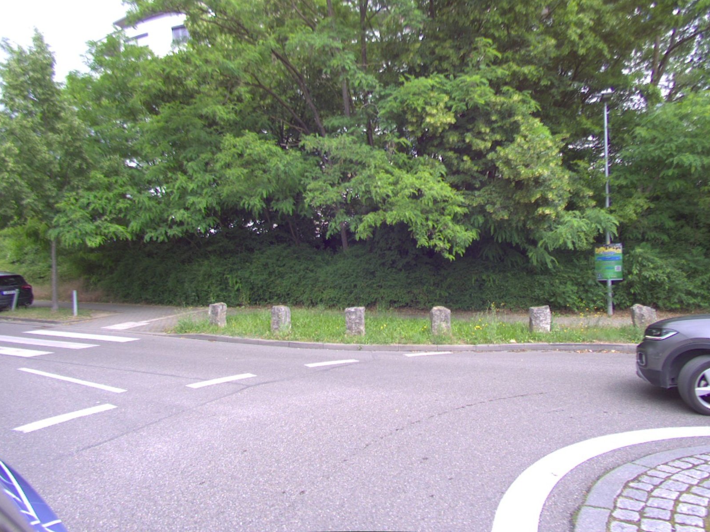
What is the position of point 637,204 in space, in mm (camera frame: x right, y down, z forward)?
(7604, -1620, 11713)

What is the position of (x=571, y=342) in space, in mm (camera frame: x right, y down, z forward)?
(4470, 1545, 9017)

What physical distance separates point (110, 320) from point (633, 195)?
16292 millimetres

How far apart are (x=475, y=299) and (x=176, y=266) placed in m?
11.4

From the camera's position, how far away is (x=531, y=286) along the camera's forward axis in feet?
41.4

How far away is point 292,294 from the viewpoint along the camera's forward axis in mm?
15048

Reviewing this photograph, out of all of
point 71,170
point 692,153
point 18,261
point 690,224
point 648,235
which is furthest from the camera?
point 18,261

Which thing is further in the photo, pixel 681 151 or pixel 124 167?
pixel 124 167

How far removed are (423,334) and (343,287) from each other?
5.15 m

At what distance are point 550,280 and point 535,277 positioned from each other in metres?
0.44

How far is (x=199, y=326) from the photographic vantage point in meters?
10.7

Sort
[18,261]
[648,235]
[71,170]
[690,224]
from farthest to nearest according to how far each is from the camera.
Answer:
[18,261]
[690,224]
[71,170]
[648,235]

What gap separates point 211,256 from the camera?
51.5 feet

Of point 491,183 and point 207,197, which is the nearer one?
point 491,183

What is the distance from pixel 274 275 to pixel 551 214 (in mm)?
9115

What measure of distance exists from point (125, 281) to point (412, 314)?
11.9 metres

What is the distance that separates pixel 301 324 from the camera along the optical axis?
10841 mm

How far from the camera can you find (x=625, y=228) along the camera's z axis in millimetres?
12802

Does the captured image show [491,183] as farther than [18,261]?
No

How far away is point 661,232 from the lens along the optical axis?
15.5m

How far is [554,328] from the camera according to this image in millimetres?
9553

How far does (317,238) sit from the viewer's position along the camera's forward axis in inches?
695

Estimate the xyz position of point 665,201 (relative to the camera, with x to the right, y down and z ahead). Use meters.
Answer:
(11.47, -2.30, 16.01)
